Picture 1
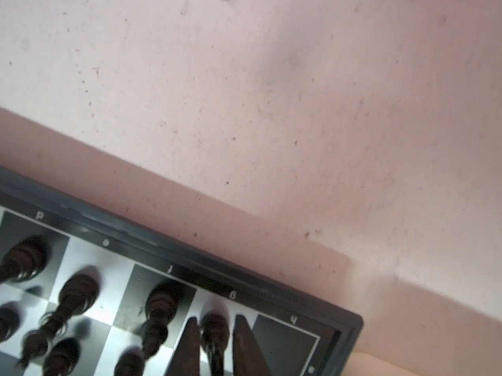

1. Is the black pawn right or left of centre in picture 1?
left
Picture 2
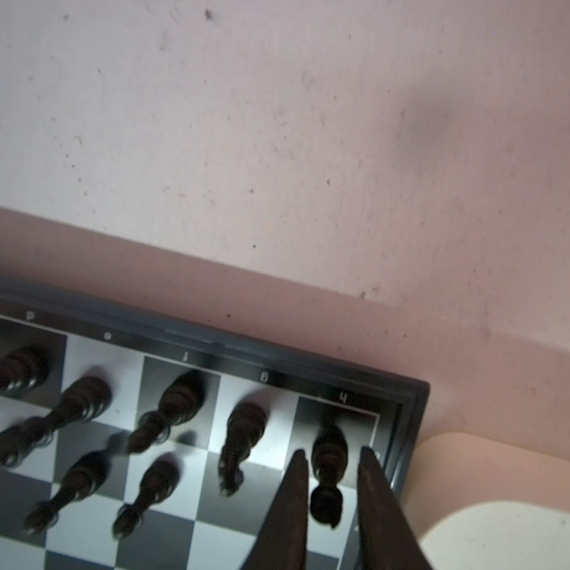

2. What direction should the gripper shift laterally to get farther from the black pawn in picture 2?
right
